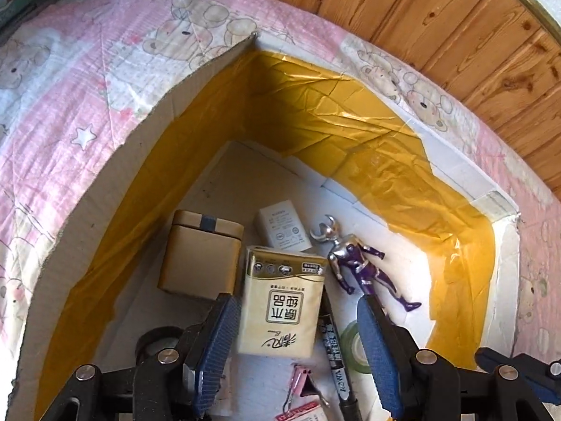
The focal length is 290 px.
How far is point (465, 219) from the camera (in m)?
0.206
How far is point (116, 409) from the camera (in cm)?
6.4
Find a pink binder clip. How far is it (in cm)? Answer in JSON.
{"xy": [301, 387], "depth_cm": 19.0}
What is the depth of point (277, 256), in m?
0.186
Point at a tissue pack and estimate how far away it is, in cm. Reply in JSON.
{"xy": [281, 304], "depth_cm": 18.5}
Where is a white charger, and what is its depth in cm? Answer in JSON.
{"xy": [281, 228], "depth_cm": 21.8}
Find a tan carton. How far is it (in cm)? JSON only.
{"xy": [200, 256], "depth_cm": 16.9}
